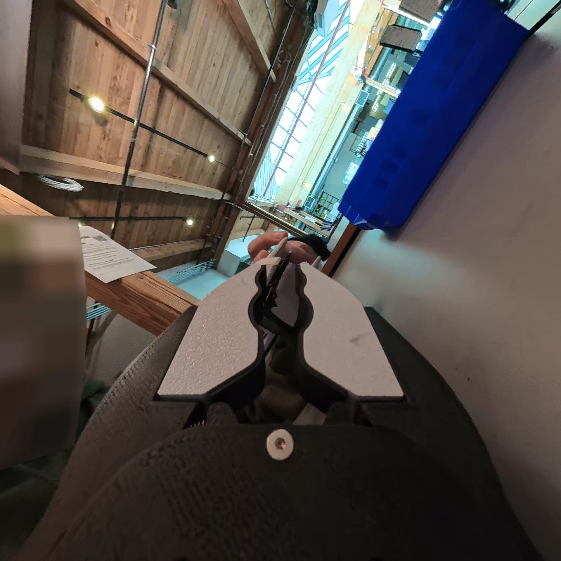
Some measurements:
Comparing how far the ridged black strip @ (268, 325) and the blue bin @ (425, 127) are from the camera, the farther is the blue bin.
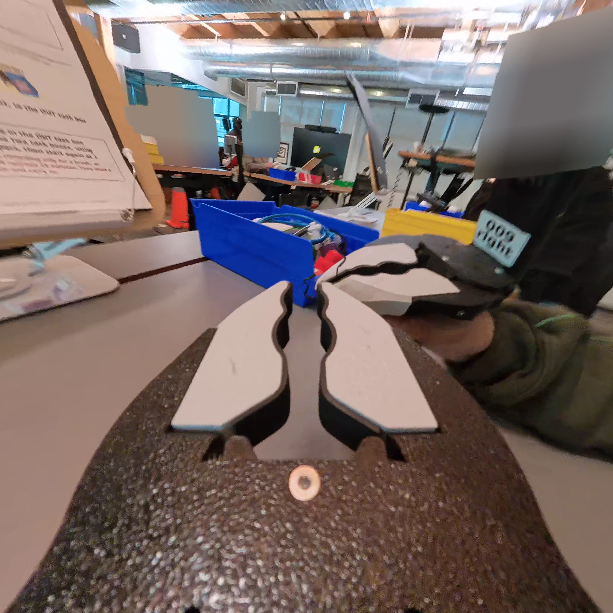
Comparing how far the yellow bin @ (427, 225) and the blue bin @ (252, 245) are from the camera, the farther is the yellow bin.
